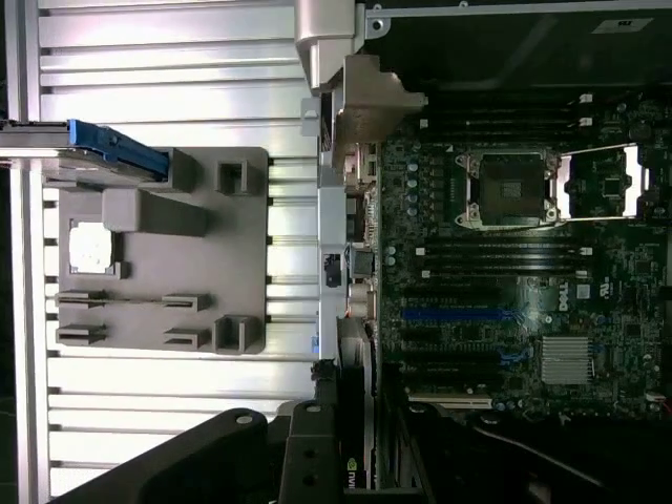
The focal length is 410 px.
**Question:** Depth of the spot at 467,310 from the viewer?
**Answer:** 15.2 in

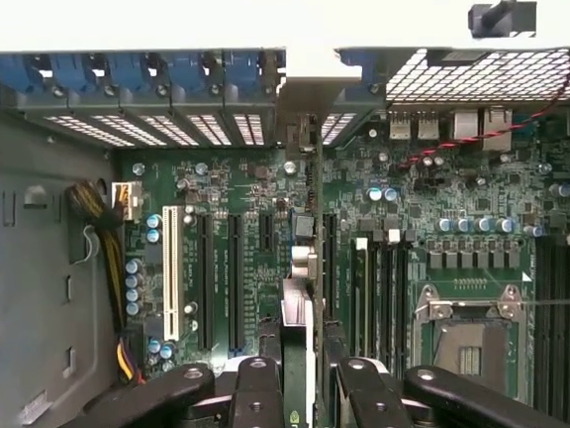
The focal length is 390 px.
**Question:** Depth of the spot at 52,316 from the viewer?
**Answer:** 7.3 in

